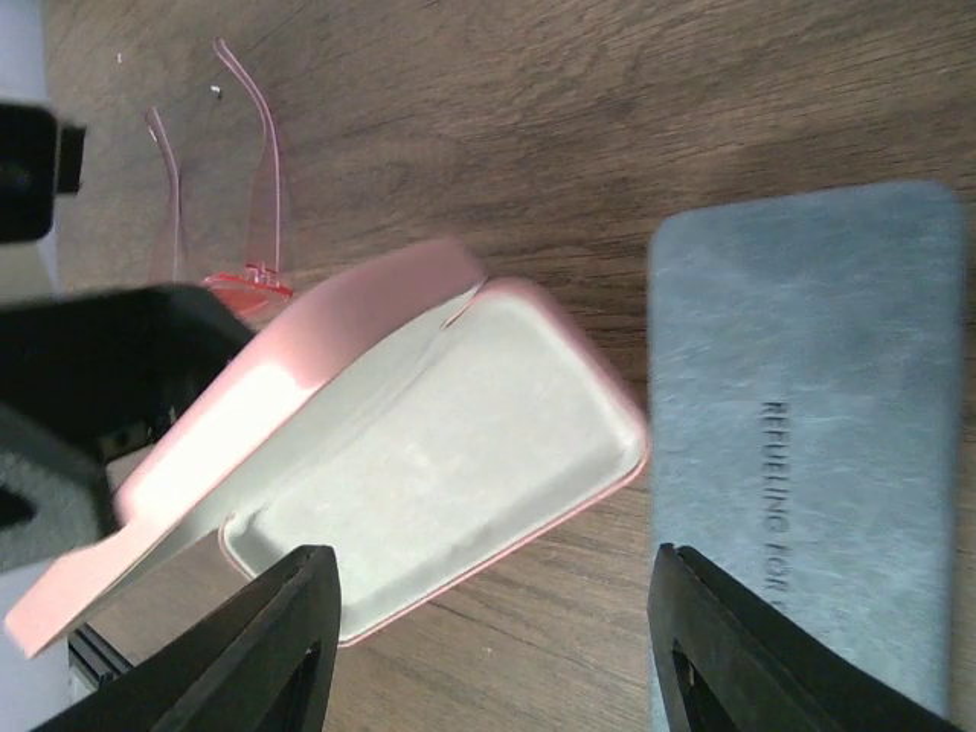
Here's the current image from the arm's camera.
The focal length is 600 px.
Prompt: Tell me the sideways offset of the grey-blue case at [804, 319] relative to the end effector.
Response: 7.0 centimeters to the right

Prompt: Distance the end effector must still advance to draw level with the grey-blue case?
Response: 5.5 centimeters

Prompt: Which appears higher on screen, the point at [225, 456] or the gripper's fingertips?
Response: The point at [225, 456]

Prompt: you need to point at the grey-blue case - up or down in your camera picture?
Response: Up

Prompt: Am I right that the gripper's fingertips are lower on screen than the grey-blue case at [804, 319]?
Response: Yes

